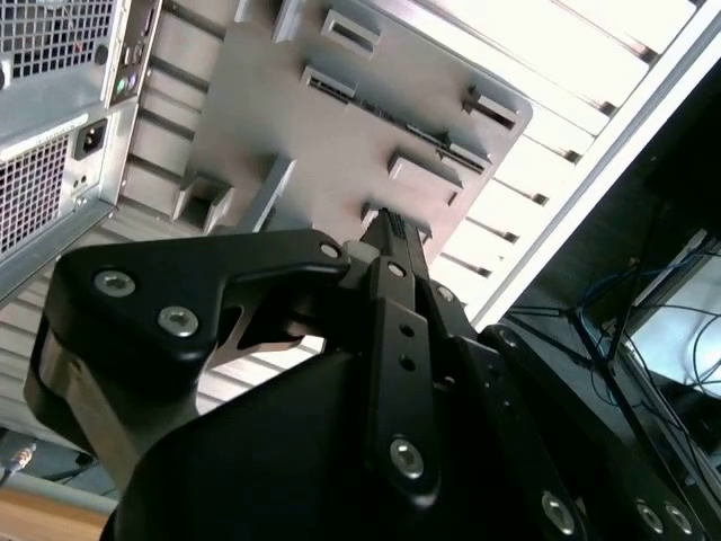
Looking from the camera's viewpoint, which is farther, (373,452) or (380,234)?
(380,234)

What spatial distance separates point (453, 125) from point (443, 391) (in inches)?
10.57

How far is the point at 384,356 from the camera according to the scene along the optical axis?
8.5 centimetres

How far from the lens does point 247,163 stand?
0.347 metres

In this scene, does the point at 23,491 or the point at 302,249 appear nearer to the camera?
the point at 302,249

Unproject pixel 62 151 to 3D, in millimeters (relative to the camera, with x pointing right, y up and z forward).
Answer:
(-190, 74, 283)

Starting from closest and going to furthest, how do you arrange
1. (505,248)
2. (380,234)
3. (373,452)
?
1. (373,452)
2. (380,234)
3. (505,248)

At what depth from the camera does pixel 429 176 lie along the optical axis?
1.100ft

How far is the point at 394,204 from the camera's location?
0.358 metres

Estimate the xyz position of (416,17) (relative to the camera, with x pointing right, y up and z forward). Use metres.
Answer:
(0.038, 0.165, 0.294)

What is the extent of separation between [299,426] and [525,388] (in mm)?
62

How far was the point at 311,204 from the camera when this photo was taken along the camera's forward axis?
0.362 meters

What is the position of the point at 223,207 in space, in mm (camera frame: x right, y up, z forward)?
(-107, 46, 352)

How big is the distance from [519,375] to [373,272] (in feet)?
0.148

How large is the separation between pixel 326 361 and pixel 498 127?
266 millimetres

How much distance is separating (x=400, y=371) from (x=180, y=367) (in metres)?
0.038

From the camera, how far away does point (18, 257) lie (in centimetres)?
27.8

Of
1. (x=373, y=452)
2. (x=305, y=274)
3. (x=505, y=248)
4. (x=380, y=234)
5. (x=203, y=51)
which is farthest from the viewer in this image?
(x=505, y=248)

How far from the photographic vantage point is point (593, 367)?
3.639ft

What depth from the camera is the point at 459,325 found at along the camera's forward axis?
11.6cm

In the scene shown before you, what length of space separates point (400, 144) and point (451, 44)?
75 mm

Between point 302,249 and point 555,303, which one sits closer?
point 302,249

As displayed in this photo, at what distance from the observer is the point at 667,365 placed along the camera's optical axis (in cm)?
132.2
